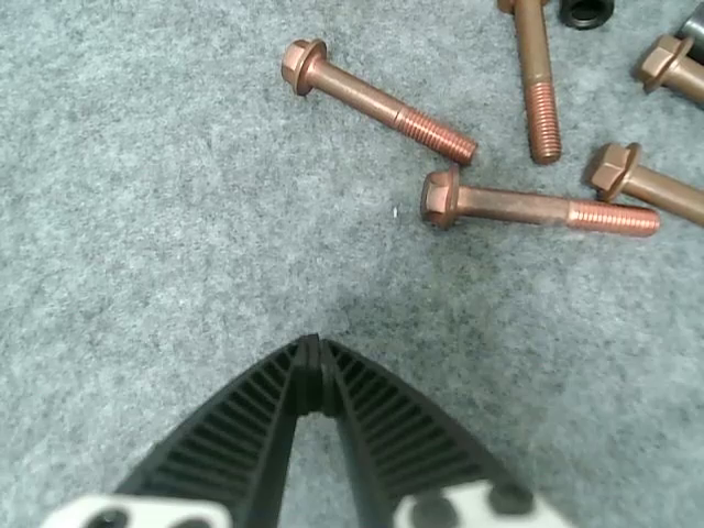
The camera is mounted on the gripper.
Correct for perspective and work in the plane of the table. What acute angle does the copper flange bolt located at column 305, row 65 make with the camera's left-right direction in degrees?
26
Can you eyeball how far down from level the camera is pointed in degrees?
73
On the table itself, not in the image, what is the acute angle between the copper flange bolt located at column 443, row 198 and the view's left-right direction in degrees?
2
